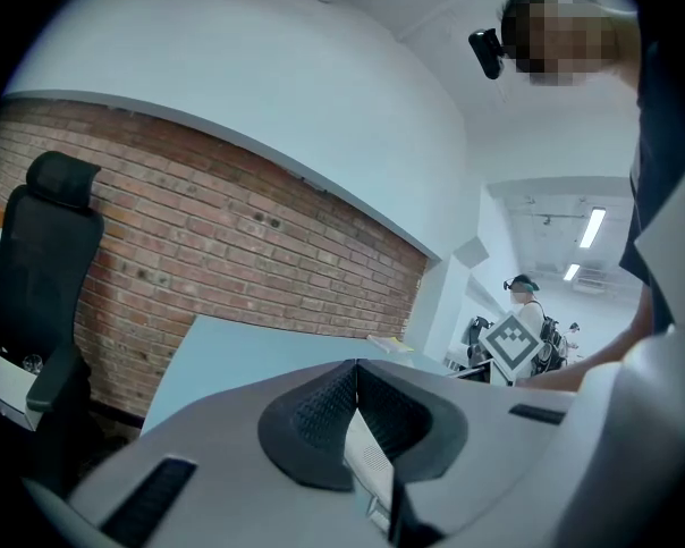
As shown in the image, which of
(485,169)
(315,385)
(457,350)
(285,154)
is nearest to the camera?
(315,385)

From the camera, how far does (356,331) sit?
98.0cm

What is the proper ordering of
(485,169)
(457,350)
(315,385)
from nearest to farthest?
1. (315,385)
2. (485,169)
3. (457,350)

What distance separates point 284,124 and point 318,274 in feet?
2.140

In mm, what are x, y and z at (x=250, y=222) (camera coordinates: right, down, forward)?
(-376, -207, 641)

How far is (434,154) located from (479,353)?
1.308 metres

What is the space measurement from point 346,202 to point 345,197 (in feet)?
0.310

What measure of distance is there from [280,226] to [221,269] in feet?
0.978

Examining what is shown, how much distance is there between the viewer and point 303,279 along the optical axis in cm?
78.5

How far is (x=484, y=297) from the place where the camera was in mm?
1920

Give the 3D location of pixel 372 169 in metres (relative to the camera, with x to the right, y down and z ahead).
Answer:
(0.137, -0.496, 0.730)

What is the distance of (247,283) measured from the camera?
26.12 inches

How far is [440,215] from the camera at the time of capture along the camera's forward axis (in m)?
1.038

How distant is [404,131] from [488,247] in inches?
41.97

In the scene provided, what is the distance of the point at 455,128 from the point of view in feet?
3.635

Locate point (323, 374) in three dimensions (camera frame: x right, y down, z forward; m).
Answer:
(-0.011, 0.057, 0.089)

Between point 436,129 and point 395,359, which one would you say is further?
point 436,129

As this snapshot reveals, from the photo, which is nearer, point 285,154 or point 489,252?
point 285,154

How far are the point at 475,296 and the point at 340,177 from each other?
7.635 ft

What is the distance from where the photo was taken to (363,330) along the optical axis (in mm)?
1004

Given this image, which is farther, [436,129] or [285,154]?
[436,129]

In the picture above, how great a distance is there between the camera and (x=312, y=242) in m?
0.785

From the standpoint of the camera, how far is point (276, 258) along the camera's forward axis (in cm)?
71.2
